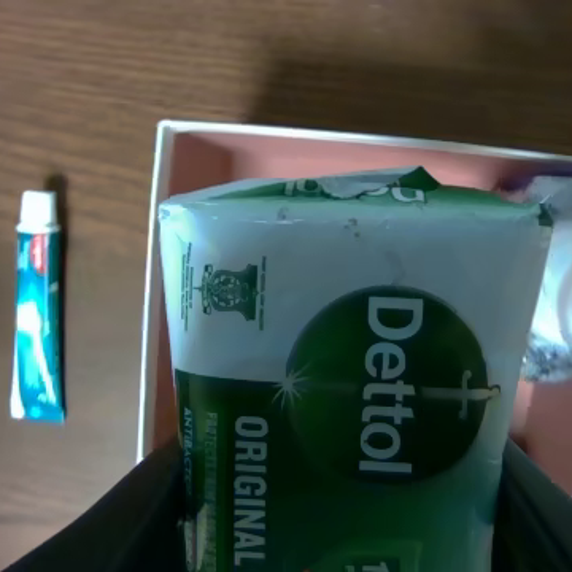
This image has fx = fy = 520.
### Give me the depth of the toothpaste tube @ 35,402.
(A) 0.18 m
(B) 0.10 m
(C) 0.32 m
C

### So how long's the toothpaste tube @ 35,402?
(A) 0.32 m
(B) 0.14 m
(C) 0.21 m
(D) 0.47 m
B

